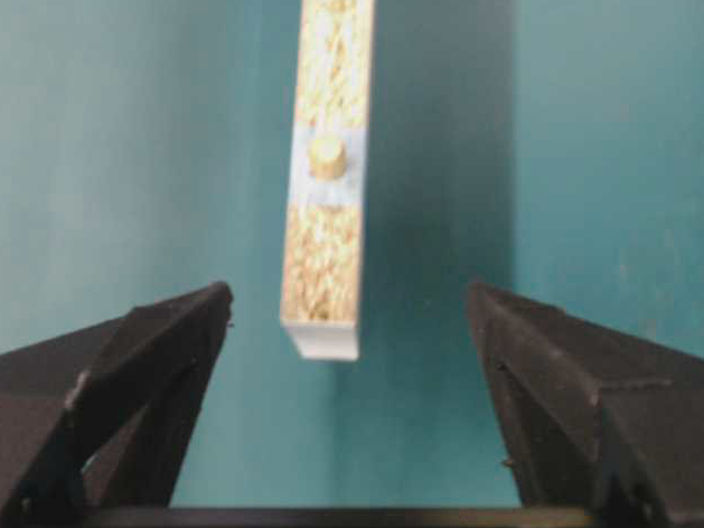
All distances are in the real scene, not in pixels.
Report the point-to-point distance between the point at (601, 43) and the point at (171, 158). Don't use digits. Thirteen centimetres.
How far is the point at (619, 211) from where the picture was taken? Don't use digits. Twenty centimetres.
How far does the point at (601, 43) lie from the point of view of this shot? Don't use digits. Twenty-two centimetres.
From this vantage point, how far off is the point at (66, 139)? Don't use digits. Twenty-one centimetres.
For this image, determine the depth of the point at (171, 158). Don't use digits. Twenty-one centimetres.
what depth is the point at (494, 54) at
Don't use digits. Twenty-one centimetres.
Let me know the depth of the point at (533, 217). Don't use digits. Twenty centimetres.
